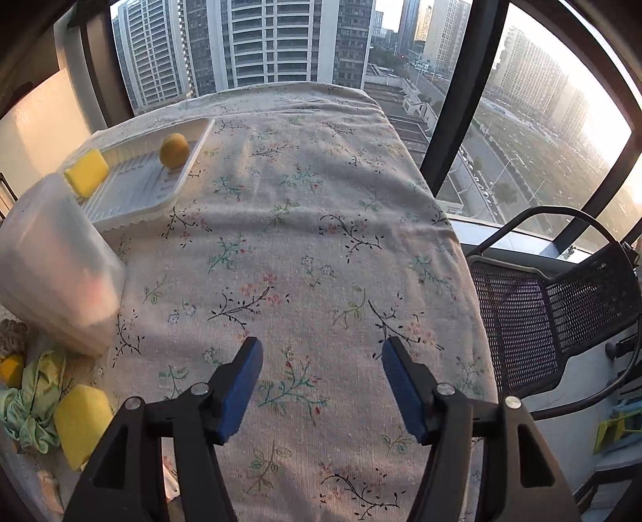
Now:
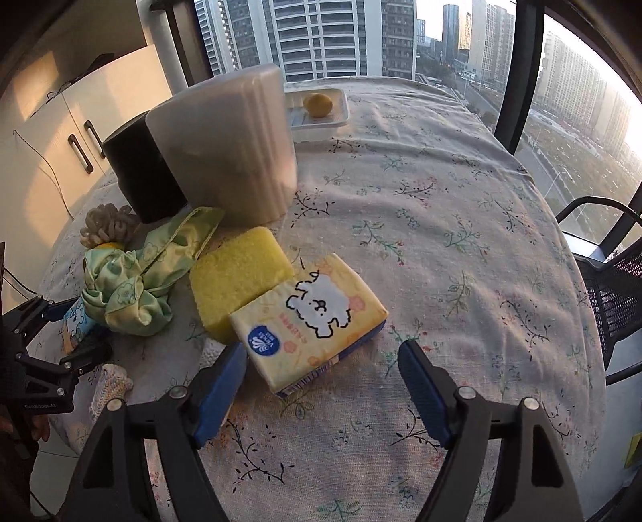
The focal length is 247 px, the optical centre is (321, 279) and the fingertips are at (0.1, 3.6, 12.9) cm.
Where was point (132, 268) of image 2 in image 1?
[22, 411]
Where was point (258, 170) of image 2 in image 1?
[61, 322]
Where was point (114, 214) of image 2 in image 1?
[6, 332]
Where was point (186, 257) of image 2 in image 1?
[53, 391]
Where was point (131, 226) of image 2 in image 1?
[20, 339]
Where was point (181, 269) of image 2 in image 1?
[53, 403]
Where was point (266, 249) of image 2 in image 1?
[85, 415]
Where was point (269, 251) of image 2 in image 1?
[87, 417]
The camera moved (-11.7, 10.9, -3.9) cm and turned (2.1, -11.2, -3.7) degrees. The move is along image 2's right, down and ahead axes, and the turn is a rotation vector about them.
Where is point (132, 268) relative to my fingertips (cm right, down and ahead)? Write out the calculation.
Same point in image 1: (22, 411)
Lens distortion: too large to triangulate
Estimated depth ≈ 13.7 cm
Right of the camera ≈ -13.4 cm
Down from the camera ≈ -0.7 cm
From the fingertips = (right, down, depth) − fingertips = (-13.4, -0.7, 13.7) − (0.1, 3.6, 12.9) = (-13.5, -4.3, 0.8) cm
Would closing now pinch that exact spot? no
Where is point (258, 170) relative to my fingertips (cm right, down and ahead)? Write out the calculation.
Same point in image 1: (61, 322)
Lens distortion: too large to triangulate
Estimated depth ≈ 16.7 cm
Right of the camera ≈ -4.7 cm
Down from the camera ≈ -8.1 cm
From the fingertips = (right, down, depth) − fingertips = (-4.7, -8.1, 16.7) − (0.1, 3.6, 12.9) = (-4.8, -11.7, 3.8) cm
Would closing now pinch that exact spot? no
